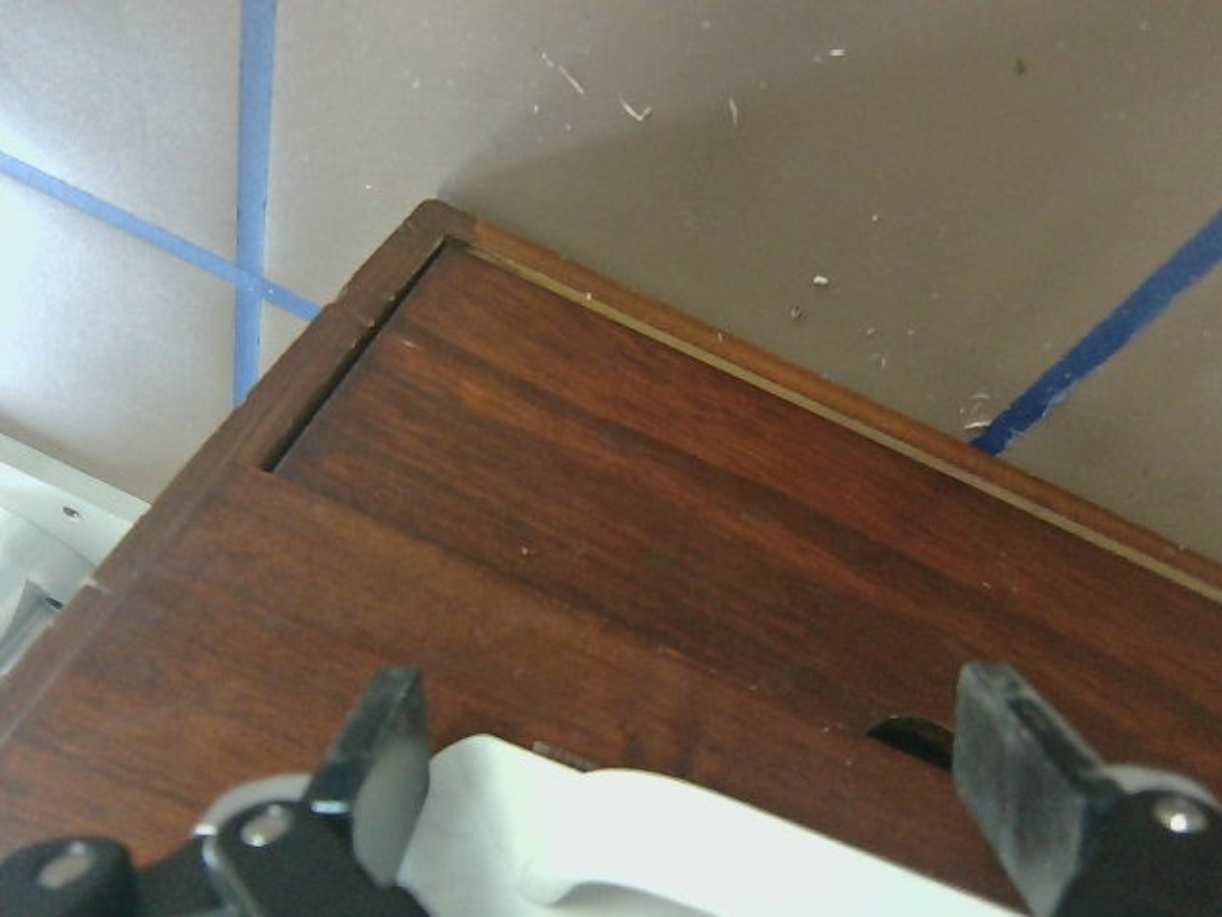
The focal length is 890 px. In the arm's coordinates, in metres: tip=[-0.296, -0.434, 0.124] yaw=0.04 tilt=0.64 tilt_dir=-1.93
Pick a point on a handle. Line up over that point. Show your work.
Handle: at (575, 843)
Where the gripper would land: (690, 673)
Error right in the image ≈ -0.010 m
Error up in the image ≈ -0.002 m
Image right, in the arm's axes = (cos(yaw), sin(yaw)) = (cos(0.04), sin(0.04)) = (0.999, 0.040)
Image up, in the arm's axes = (-sin(yaw), cos(yaw)) = (-0.040, 0.999)
Move = error right · image right + error up · image up = -0.010 · (0.999, 0.040) + (-0.002) · (-0.040, 0.999) = (-0.010, -0.002) m
Goal = tip + move = (-0.296, -0.434) + (-0.010, -0.002) = (-0.306, -0.436) m
Length of the move = √((-0.010)² + (-0.002)²) = 0.010 m
Lined up before moving (within 0.02 m)? 0.010 < 0.02, so yes
